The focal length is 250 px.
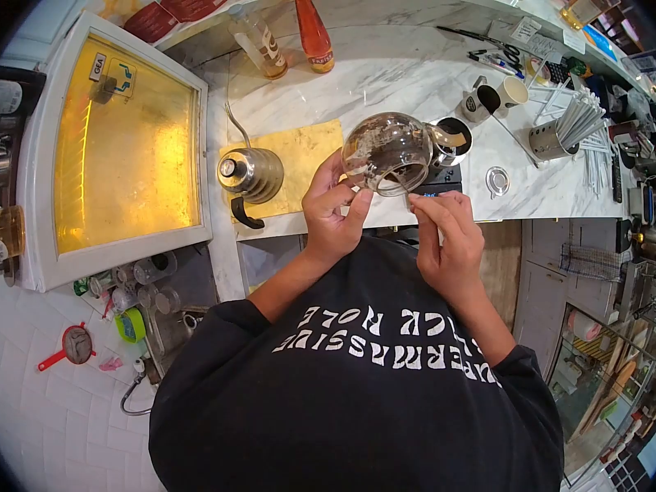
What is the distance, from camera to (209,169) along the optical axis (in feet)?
1.952

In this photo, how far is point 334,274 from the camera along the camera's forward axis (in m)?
0.357

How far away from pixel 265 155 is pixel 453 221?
0.430m

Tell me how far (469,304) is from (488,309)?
0.047m

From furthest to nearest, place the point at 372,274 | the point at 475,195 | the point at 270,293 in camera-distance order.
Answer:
1. the point at 475,195
2. the point at 270,293
3. the point at 372,274

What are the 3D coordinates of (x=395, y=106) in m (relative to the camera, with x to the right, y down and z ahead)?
(0.156, -0.334, 0.519)

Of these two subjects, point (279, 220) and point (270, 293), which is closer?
point (270, 293)

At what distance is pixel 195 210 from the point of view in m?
0.542

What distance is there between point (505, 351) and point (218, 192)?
0.702m

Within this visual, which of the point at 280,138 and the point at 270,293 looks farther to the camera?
the point at 280,138

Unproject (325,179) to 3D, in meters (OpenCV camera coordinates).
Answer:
(-0.003, -0.083, 0.305)

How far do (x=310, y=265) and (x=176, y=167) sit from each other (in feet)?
1.259

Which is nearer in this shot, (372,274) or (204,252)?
(372,274)

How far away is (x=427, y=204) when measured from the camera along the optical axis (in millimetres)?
235

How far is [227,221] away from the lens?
608 mm

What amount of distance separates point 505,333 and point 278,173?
0.546 metres

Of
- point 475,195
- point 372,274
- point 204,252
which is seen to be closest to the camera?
point 372,274

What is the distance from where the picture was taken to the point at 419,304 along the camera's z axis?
28.1 centimetres

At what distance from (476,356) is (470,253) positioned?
121mm

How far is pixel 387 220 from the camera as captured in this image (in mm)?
574

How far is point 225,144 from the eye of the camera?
0.581m

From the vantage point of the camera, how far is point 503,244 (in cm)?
130.5

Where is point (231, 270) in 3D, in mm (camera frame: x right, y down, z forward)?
(-254, 62, 625)
